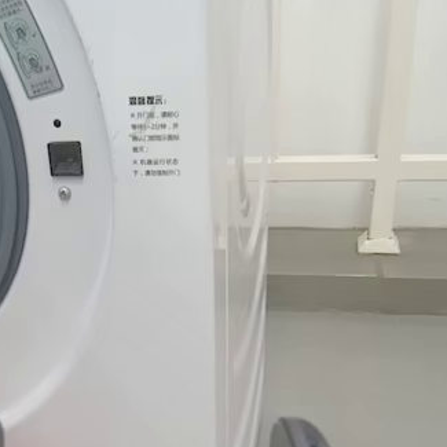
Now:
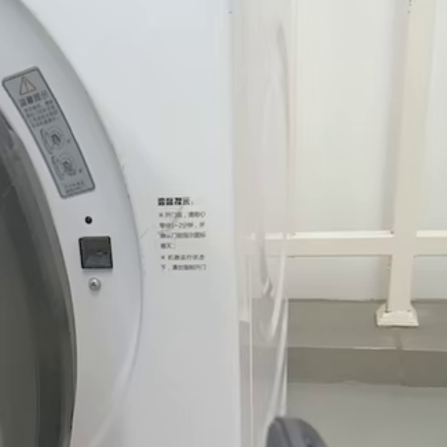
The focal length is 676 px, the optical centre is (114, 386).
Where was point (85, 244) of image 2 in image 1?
[54, 149]
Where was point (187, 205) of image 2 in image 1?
[160, 104]
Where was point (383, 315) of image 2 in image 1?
[364, 243]
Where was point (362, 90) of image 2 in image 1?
[349, 4]
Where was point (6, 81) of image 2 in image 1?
out of view
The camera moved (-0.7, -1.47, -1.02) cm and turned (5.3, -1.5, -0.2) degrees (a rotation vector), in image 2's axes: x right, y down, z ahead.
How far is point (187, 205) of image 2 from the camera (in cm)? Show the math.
In image 1: (160, 104)
Lens distortion: small
Without the rotation = (160, 104) rotated by (-5.3, 1.5, 0.2) degrees = (177, 175)
Shift in y = 175 − 205 = -30 px
Pixels from centre = 175 − 386 = -211 px
Depth = (focal length × move down − pixels from centre × move ahead) ÷ shift = (676 × (-1.47) − (-211) × (-1.02)) ÷ (-30) = (-993.72 − 215.22) ÷ (-30) = -1208.94 ÷ (-30) = 40.3 cm
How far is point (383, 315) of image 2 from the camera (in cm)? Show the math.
In image 1: (364, 243)
Lens distortion: small
Without the rotation = (364, 243) rotated by (-5.3, 1.5, 0.2) degrees = (381, 307)
Shift in y = 307 − 315 = -8 px, too small to triangulate
Estimated depth ≈ 130.3 cm
